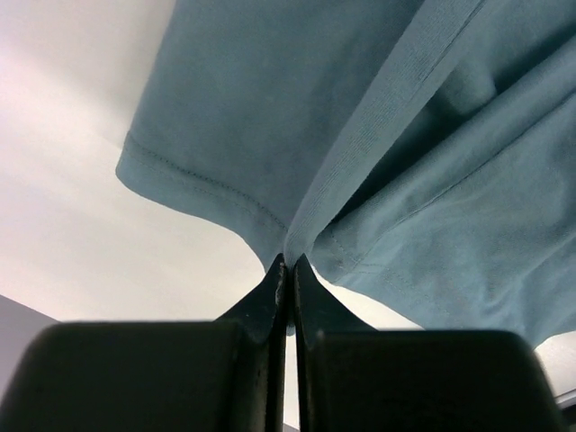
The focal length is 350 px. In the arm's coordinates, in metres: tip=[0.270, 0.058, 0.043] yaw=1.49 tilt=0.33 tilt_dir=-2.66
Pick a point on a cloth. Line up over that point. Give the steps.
Cloth: at (297, 234)
Spot straight below the gripper: (302, 215)
Error right in the picture ≈ 0.003 m
Error up in the picture ≈ 0.011 m, after correcting for the viewing angle (in raw pixels, the point is below the landing spot)
Picture right, in the arm's axes = (cos(yaw), sin(yaw)) = (cos(1.49), sin(1.49)) = (0.081, 0.997)
Picture up, in the arm's axes = (-sin(yaw), cos(yaw)) = (-0.997, 0.081)
Move = error right × picture right + error up × picture up = 0.003 × (0.081, 0.997) + 0.011 × (-0.997, 0.081) = (-0.011, 0.004) m
Goal = tip + move = (0.270, 0.058) + (-0.011, 0.004) = (0.259, 0.062) m
Distance to move = √((-0.011)² + 0.004²) = 0.012 m
Lined up already (within 0.02 m)? 0.012 < 0.02, so yes
